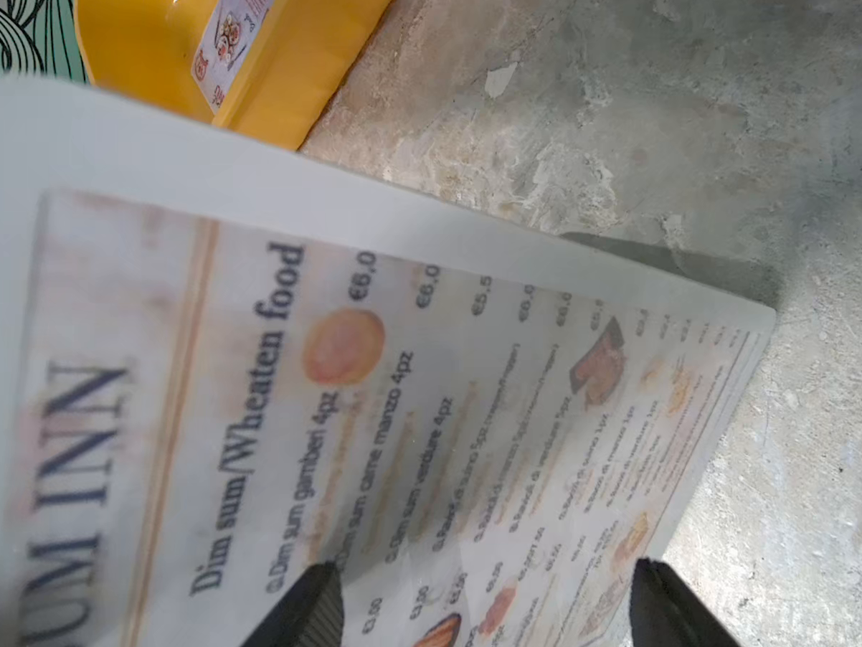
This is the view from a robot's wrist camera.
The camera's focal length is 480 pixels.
Report fingertip-to-white DIM SUM INN menu at <235, 366> range. Use metres.
=> 0.061
